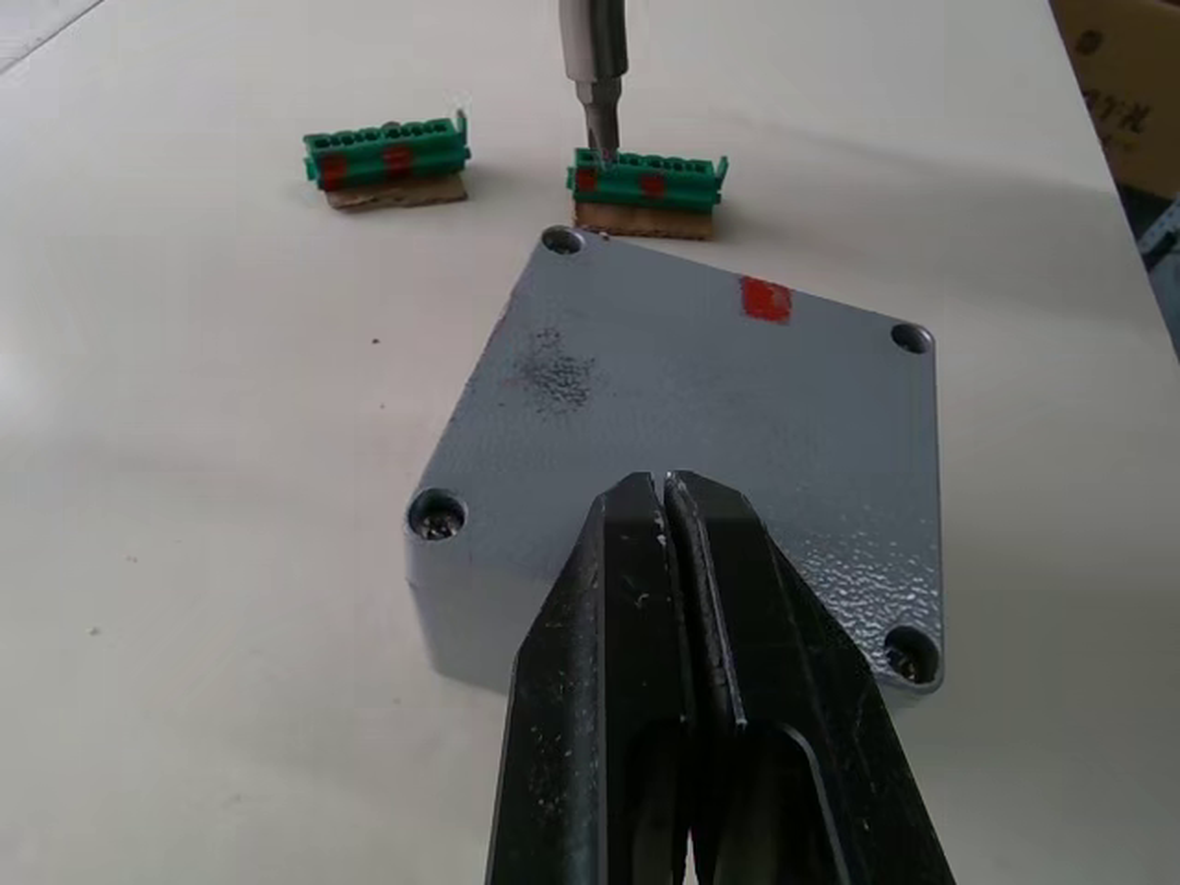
Physically, the green connector @ (358,157) is about 4.8cm in length.
Width-wise, the green connector @ (358,157) comes in at 1.6cm.
The camera is separated from the green connector @ (358,157) by 21.5cm.
